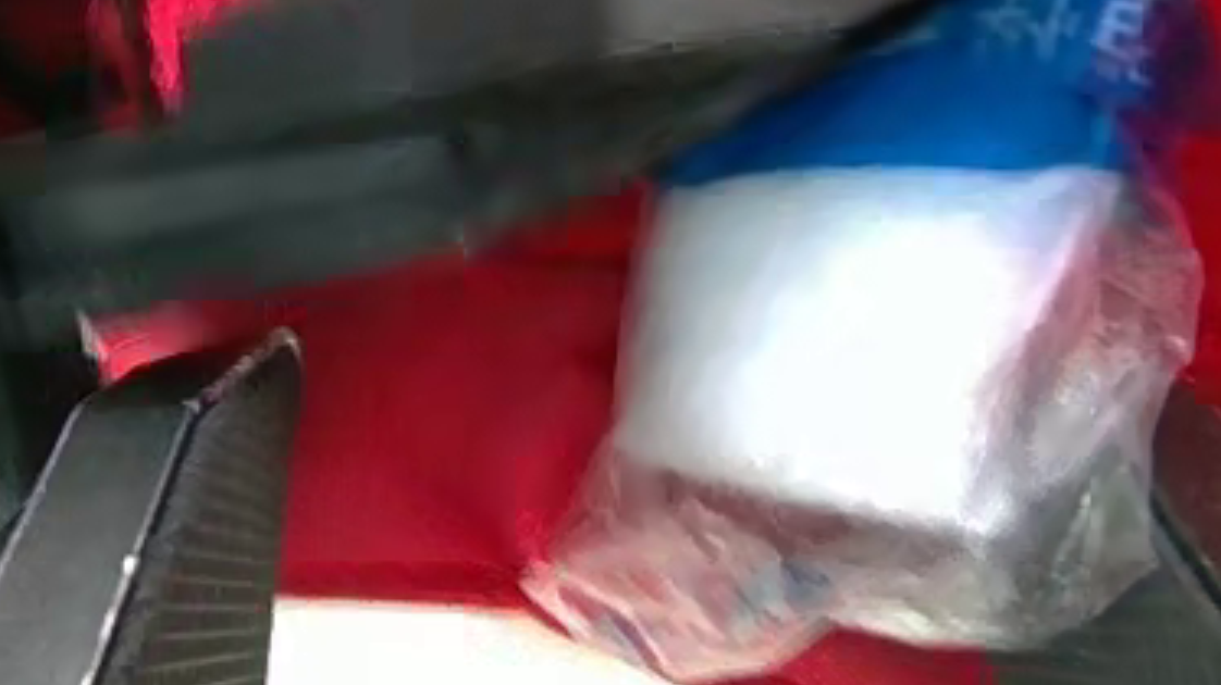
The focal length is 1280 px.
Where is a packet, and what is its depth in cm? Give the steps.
Position in the image: (889, 334)
Edge pixels: (651, 224), (1164, 400)
Apparent size = sqrt((1164 - 651)^2 + (400 - 224)^2) = 542 px
Physical size: about 3.1 cm
Distance from the camera = focal length * physical size / apparent size = 1280 * 3.1 / 542 = 7.3 cm
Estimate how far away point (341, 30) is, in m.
0.066
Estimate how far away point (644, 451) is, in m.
0.079
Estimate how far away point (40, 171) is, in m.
0.076
